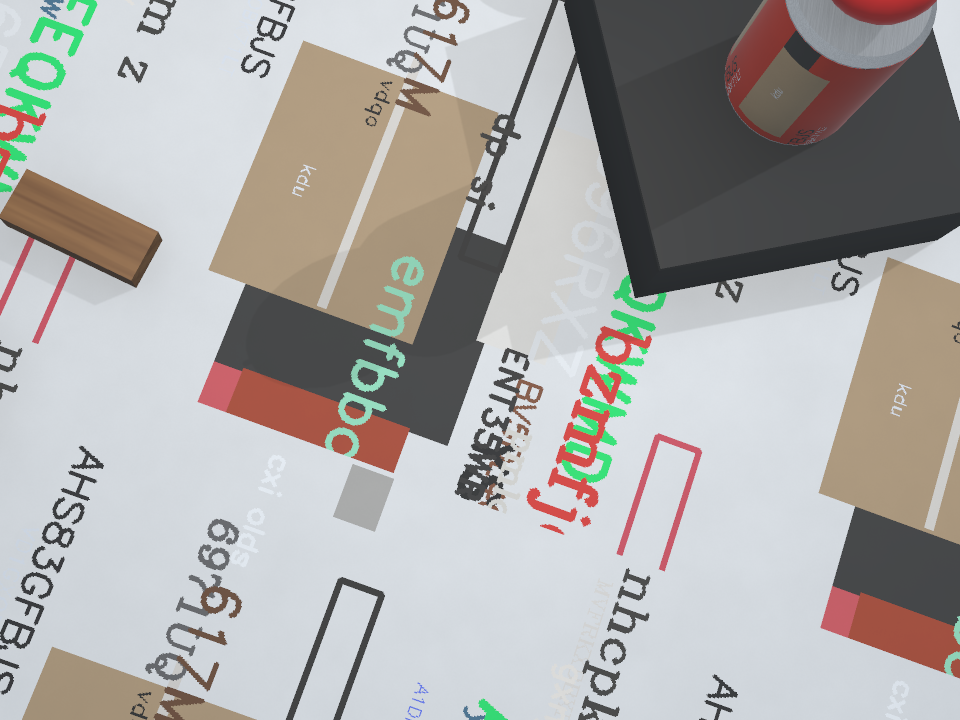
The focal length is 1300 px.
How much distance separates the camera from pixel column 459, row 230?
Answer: roughly 29.5 inches
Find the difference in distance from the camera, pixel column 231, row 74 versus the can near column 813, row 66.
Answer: roughly 5.3 inches
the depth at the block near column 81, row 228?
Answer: roughly 28.0 inches
